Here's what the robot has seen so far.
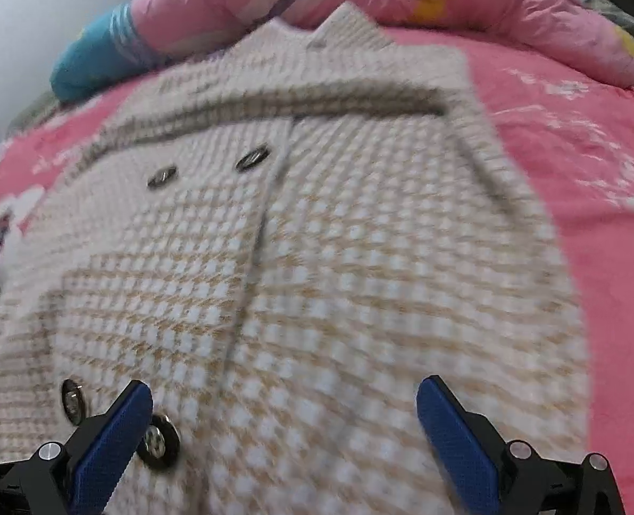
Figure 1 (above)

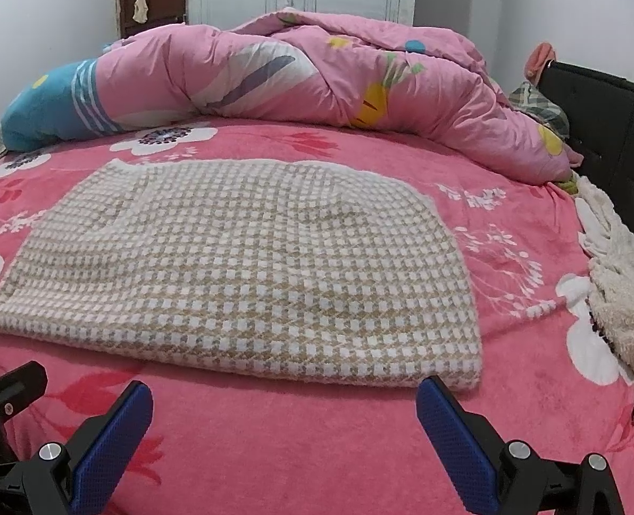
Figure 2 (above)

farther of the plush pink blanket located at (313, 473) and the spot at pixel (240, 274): The spot at pixel (240, 274)
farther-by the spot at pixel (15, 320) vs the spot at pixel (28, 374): 9 centimeters
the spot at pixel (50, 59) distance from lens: 145 centimeters
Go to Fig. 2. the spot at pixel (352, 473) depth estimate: 17 centimeters
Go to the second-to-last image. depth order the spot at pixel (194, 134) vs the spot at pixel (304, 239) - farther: The spot at pixel (194, 134)
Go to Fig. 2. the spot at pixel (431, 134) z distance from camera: 72 centimeters
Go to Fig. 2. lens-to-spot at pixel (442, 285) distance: 26 centimeters
